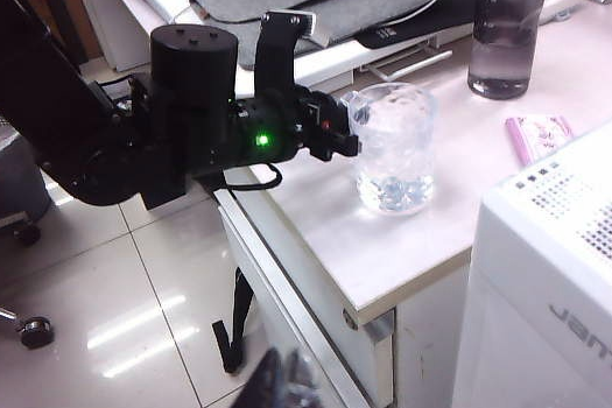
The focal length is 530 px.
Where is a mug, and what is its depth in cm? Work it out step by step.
Position in the image: (395, 149)
Opposite edges: (387, 83), (406, 214)
Span in pixels = sqrt((406 - 387)**2 + (214 - 83)**2) = 132 px
Actual span ~ 12.0 cm
Depth = focal length * actual span / span in pixels = 530 * 12.0 / 132 = 48.2 cm
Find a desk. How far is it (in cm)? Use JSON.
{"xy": [438, 215], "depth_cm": 48.4}
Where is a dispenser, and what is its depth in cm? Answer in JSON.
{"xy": [583, 307], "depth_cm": 18.5}
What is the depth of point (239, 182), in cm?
69.7
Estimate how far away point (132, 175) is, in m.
0.368
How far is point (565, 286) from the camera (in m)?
0.189
